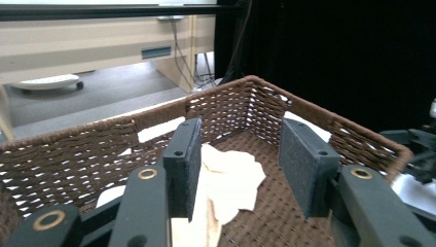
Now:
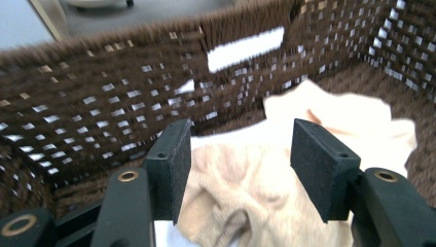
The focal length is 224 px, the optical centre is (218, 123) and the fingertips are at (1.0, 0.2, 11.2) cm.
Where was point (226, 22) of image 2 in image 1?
[147, 116]
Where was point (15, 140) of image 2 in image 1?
[13, 189]
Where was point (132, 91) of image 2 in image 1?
[92, 156]
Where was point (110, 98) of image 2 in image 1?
[78, 160]
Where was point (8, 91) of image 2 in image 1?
[23, 158]
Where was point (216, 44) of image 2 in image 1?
[142, 128]
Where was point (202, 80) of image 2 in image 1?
[135, 148]
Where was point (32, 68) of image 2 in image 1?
[39, 145]
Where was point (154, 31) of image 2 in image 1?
[107, 124]
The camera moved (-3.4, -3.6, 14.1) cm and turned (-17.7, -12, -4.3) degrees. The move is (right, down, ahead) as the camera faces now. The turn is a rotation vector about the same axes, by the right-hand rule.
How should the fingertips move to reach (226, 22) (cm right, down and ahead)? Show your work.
Same point in image 1: (147, 116)
Lens distortion: small
With the camera's turn undone = (147, 116) rotated by (17.7, 12, 4.3) degrees = (197, 42)
Parallax in x = 197 - 226 = -29 px
Pixels from centre = 197 - 218 = -21 px
Depth = (focal length * move right - pixels from centre * move ahead) / parallax = (224 * (-3.4) - (-21) * 14.1) / (-29) = (-761.6 - (-296.1)) / (-29) = -465.5 / (-29) = 16.1 cm
Right of the camera = (x - centre x) * depth / focal length = (226 - 218) * 16.1 / 224 = 0.6 cm
Down from the camera = (y - centre y) * depth / focal length = (22 - 123) * 16.1 / 224 = -7.3 cm
Offset = (right, down, depth) - fingertips = (0.6, -7.3, 16.1) - (1.0, 0.2, 11.2) = (-0.4, -7.5, 4.9) cm
Between the fingers? no
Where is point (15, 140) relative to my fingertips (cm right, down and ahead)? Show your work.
Same point in image 1: (13, 189)
Lens distortion: small
With the camera's turn undone = (13, 189) rotated by (17.7, 12, 4.3) degrees = (89, 102)
Parallax in x = 89 - 15 = 74 px
Pixels from centre = 89 - 218 = -129 px
Depth = (focal length * move right - pixels from centre * move ahead) / parallax = (224 * (-3.4) - (-129) * 14.1) / 74 = (-761.6 - (-1818.9)) / 74 = 1057.3 / 74 = 14.3 cm
Right of the camera = (x - centre x) * depth / focal length = (15 - 218) * 14.3 / 224 = -13.0 cm
Down from the camera = (y - centre y) * depth / focal length = (140 - 123) * 14.3 / 224 = 1.1 cm
Offset = (right, down, depth) - fingertips = (-13.0, 1.1, 14.3) - (1.0, 0.2, 11.2) = (-14.0, 0.9, 3.1) cm
Between the fingers? no
